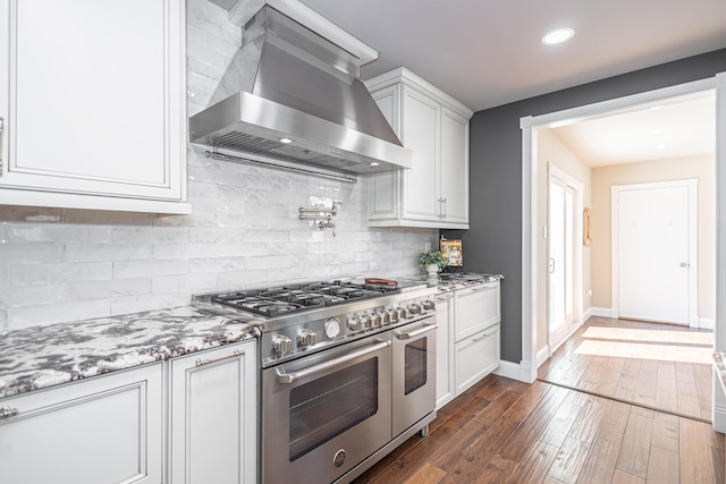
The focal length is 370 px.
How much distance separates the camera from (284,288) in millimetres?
2203

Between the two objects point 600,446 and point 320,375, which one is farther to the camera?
point 600,446

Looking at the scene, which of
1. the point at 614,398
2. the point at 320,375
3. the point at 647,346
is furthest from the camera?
the point at 647,346

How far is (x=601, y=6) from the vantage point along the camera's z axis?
1.99m

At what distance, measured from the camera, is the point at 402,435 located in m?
2.19

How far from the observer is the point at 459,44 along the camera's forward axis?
7.86 feet

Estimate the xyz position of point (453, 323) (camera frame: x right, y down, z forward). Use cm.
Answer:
(69, 62, 279)

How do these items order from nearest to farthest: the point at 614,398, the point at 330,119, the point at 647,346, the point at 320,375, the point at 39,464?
1. the point at 39,464
2. the point at 320,375
3. the point at 330,119
4. the point at 614,398
5. the point at 647,346

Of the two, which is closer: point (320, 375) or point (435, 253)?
point (320, 375)

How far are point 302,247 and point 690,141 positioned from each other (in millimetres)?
5196

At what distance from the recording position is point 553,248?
466 cm

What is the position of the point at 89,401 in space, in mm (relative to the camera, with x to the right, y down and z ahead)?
(-814, 475, 1091)

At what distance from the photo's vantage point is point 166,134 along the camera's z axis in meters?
1.50

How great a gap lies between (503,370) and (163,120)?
3.39 metres

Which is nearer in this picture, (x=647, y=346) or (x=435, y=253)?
(x=435, y=253)

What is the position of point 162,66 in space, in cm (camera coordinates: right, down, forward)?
(-81, -71, 149)

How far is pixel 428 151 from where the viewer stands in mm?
3053

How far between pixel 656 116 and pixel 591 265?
10.4 ft

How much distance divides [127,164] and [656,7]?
2748 mm

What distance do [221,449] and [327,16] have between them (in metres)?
2.21

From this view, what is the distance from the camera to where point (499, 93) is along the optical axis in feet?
10.5

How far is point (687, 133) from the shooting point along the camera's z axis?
4305 millimetres

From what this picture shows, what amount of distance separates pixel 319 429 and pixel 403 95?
2291 millimetres
